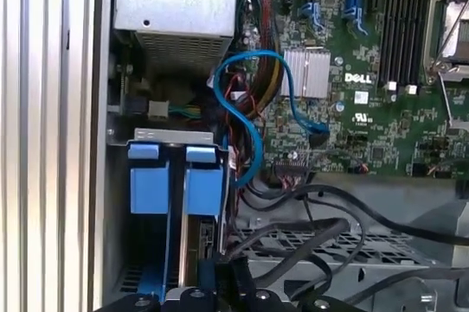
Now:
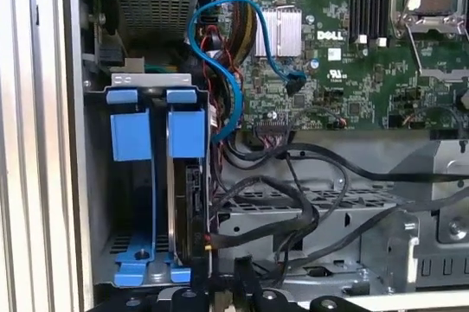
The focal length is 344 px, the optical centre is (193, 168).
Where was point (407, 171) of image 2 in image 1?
[429, 227]
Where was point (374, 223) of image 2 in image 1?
[388, 284]
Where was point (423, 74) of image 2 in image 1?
[453, 127]
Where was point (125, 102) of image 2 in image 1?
[146, 158]
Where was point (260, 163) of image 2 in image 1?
[276, 204]
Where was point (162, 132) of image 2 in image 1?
[180, 185]
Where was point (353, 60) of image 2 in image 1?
[380, 105]
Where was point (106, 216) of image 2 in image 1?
[119, 253]
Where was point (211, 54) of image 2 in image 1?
[235, 95]
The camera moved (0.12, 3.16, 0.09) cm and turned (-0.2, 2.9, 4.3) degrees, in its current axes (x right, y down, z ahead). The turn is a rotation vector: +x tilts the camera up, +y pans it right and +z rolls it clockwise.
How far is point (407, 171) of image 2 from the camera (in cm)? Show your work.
In image 1: (429, 227)
Lens distortion: small
Without the rotation = (429, 227) rotated by (0.2, -2.9, -4.3) degrees = (408, 207)
Disparity in y = 207 − 171 = 36 px
Pixels from centre = 207 − 168 = 39 px
Depth = (focal length × move down − pixels from centre × move ahead) / disparity = (344 × 3.16 − 39 × 0.09) / 36 = (1087.04 − 3.51) / 36 = 1083.53 / 36 = 30.1 cm
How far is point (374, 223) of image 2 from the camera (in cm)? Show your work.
In image 1: (388, 284)
Lens distortion: small
Without the rotation = (388, 284) rotated by (0.2, -2.9, -4.3) degrees = (373, 266)
Disparity in y = 266 − 223 = 43 px
Pixels from centre = 266 − 168 = 98 px
Depth = (focal length × move down − pixels from centre × move ahead) / disparity = (344 × 3.16 − 98 × 0.09) / 43 = (1087.04 − 8.82) / 43 = 1078.22 / 43 = 25.1 cm
